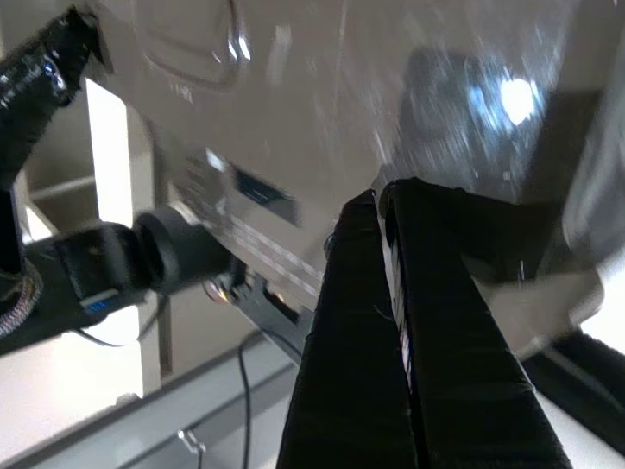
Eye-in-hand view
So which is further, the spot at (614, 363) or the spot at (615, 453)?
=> spot at (614, 363)
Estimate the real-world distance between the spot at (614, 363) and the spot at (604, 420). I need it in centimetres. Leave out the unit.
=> 5.5
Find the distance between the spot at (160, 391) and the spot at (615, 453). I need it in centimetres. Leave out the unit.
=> 93.9
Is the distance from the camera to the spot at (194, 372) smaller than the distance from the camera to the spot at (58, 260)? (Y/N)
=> N
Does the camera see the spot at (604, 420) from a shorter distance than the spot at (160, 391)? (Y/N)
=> Y
